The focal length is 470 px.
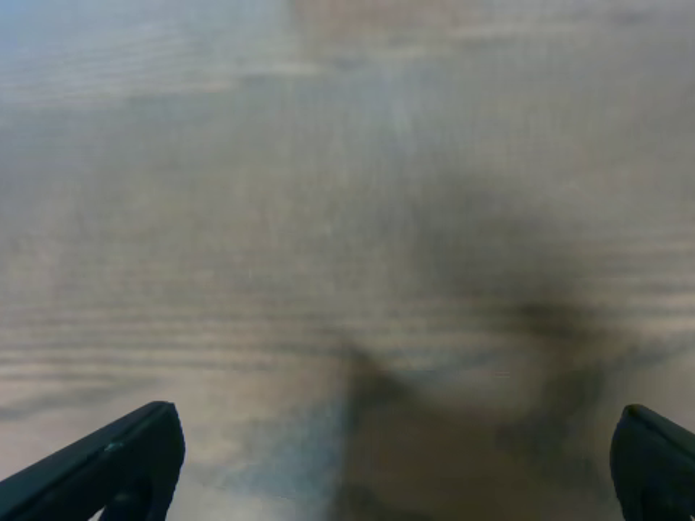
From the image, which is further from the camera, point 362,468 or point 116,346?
point 116,346

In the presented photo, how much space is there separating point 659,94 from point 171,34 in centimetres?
31.2

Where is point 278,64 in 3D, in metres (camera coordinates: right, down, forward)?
(-0.042, -0.122, 0.297)

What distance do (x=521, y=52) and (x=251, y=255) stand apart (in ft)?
0.61

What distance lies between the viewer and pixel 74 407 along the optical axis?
214mm

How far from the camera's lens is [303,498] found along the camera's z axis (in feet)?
0.57

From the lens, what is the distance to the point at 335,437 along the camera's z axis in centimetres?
18.0

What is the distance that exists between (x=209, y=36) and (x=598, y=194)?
10.67 inches

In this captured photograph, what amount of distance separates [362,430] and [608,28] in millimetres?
252

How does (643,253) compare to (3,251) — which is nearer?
(643,253)

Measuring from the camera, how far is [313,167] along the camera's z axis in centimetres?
24.9

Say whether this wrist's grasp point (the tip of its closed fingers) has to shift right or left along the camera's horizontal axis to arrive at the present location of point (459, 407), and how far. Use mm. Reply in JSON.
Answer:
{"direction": "right", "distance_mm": 34}

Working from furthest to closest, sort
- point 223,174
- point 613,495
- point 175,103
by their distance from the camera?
point 175,103 > point 223,174 > point 613,495

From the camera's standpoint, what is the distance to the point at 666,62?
0.752ft

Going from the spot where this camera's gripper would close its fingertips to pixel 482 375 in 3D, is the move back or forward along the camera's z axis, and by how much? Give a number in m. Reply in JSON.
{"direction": "forward", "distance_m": 0.083}

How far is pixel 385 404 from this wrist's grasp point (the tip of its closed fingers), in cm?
9.0

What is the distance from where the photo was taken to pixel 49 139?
1.021 feet

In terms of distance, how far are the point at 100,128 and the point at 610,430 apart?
320mm

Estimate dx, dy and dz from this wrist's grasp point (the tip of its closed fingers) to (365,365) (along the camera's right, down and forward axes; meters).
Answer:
(0.000, 0.009, 0.096)

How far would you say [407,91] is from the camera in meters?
0.26

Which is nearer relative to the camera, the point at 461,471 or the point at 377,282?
the point at 461,471

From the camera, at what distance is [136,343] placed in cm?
22.2

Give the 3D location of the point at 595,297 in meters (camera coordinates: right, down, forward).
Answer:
(0.100, 0.015, 0.181)

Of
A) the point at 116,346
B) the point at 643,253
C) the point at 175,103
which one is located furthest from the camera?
the point at 175,103

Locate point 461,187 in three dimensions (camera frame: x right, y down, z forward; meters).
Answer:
(0.055, -0.035, 0.221)

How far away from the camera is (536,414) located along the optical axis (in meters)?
0.17

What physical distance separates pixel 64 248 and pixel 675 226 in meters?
0.30
